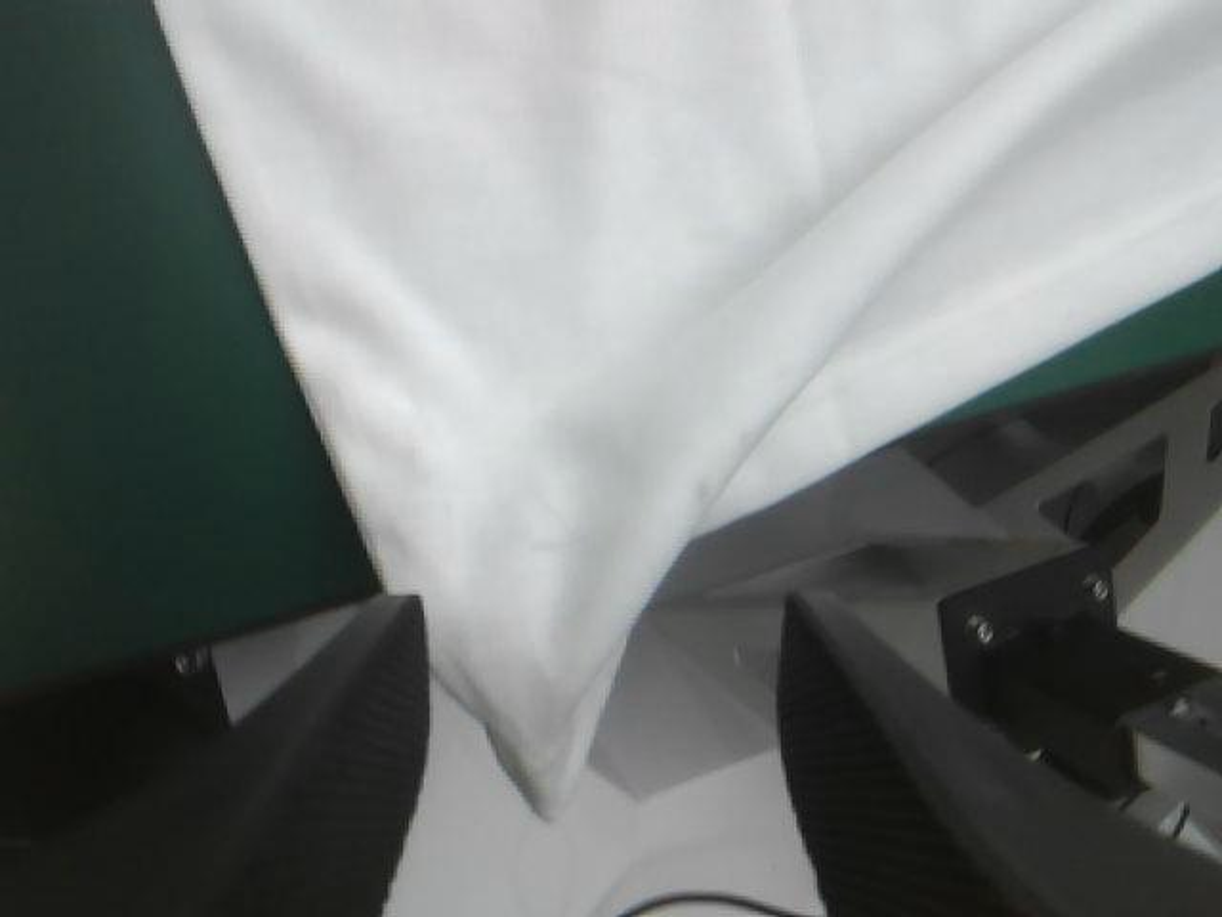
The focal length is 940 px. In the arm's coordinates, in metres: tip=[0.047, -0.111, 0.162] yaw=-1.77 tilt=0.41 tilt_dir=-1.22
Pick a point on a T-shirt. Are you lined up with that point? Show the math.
T-shirt: at (575, 383)
Where the gripper would land: (472, 509)
Offset right in the picture ≈ 0.026 m
Offset up in the picture ≈ 0.025 m
Picture right, in the arm's axes = (cos(yaw), sin(yaw)) = (cos(-1.77), sin(-1.77)) = (-0.198, -0.980)
Picture up, in the arm's axes = (-sin(yaw), cos(yaw)) = (0.980, -0.198)
Move = offset right · picture right + offset up · picture up = 0.026 · (-0.198, -0.980) + 0.025 · (0.980, -0.198) = (0.019, -0.030) m
New position = tip + move = (0.047, -0.111) + (0.019, -0.030) = (0.066, -0.141) m
Length of the move = √(0.019² + (-0.030)²) = 0.036 m
Lined up (within 0.02 m)? 0.036 ≥ 0.02, so no
